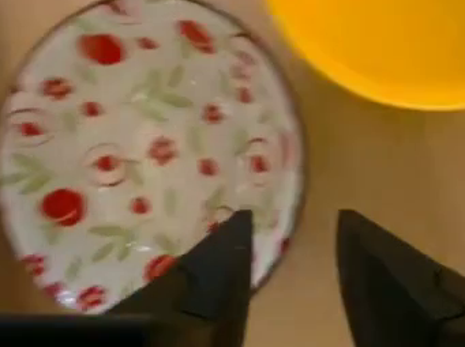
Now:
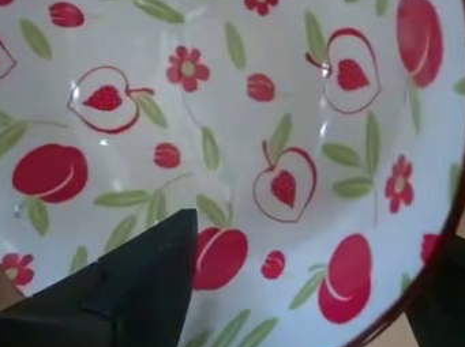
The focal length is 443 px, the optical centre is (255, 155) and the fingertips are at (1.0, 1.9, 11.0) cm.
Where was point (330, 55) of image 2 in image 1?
[249, 152]
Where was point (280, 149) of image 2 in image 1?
[215, 206]
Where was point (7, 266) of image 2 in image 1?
[27, 263]
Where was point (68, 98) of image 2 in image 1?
[82, 160]
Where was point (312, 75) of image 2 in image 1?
[238, 162]
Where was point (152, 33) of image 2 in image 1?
[143, 126]
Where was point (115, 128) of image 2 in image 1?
[108, 183]
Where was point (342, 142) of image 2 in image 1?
[251, 202]
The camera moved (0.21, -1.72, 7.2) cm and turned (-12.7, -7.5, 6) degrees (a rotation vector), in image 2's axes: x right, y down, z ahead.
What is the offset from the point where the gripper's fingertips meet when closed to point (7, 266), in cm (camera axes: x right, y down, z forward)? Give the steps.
In image 1: (27, 263)
Lens distortion: small
With the camera's turn undone = (27, 263) rotated by (12.7, 7.5, -6) degrees = (108, 178)
Parallax in x = 108 - 7 = 101 px
Pixels from centre = 108 - 255 = -147 px
Depth = (focal length * move right - pixels from centre * move ahead) / parallax = (443 * 0.21 - (-147) * 7.2) / 101 = (93.03 - (-1058.4)) / 101 = 1151.43 / 101 = 11.4 cm
Right of the camera = (x - centre x) * depth / focal length = (7 - 255) * 11.4 / 443 = -6.4 cm
Down from the camera = (y - centre y) * depth / focal length = (266 - 155) * 11.4 / 443 = 2.9 cm
Offset = (right, down, depth) - fingertips = (-6.4, 2.9, 11.4) - (1.0, 1.9, 11.0) = (-7.4, 1.0, 0.4) cm
Between the fingers? no
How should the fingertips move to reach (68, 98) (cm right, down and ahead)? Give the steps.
In image 1: (82, 160)
Lens distortion: small
With the camera's turn undone = (82, 160) rotated by (12.7, 7.5, -6) degrees = (140, 77)
Parallax in x = 140 - 68 = 72 px
Pixels from centre = 140 - 255 = -115 px
Depth = (focal length * move right - pixels from centre * move ahead) / parallax = (443 * 0.21 - (-115) * 7.2) / 72 = (93.03 - (-828)) / 72 = 921.03 / 72 = 12.8 cm
Right of the camera = (x - centre x) * depth / focal length = (68 - 255) * 12.8 / 443 = -5.4 cm
Down from the camera = (y - centre y) * depth / focal length = (98 - 155) * 12.8 / 443 = -1.6 cm
Offset = (right, down, depth) - fingertips = (-5.4, -1.6, 12.8) - (1.0, 1.9, 11.0) = (-6.4, -3.5, 1.8) cm
Between the fingers? no
